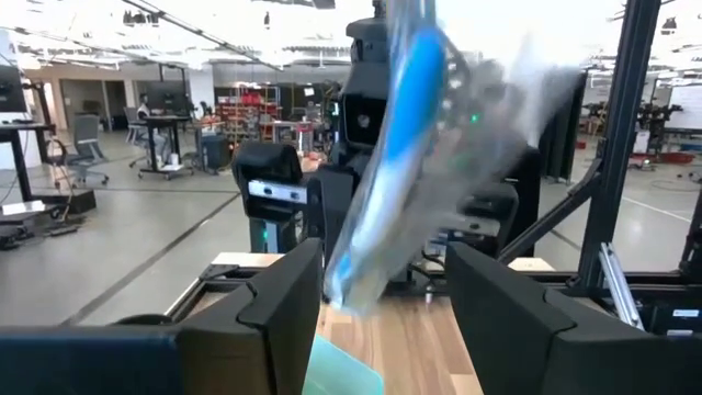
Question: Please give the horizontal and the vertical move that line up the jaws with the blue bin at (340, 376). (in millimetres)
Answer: left by 25, down by 276

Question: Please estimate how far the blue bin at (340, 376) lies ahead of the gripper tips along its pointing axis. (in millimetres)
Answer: 219

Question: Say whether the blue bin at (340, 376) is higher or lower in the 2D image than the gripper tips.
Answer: lower

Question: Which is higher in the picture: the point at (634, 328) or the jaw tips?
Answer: the jaw tips

